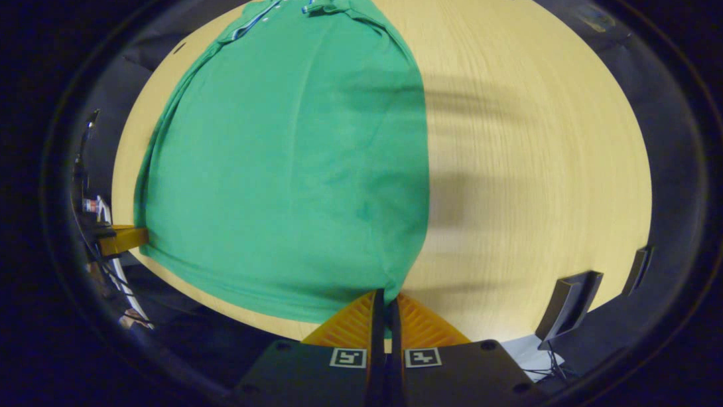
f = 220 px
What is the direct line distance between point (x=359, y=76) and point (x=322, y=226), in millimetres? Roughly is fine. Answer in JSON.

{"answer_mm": 127}

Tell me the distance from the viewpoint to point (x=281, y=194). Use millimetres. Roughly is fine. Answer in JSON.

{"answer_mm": 142}

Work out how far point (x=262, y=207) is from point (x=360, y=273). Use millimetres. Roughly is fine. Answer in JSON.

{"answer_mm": 87}

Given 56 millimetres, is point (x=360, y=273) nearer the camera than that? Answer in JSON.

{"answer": false}

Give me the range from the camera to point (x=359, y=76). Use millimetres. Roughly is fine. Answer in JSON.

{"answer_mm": 135}

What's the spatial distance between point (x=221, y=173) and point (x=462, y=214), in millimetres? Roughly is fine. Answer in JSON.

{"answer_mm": 191}

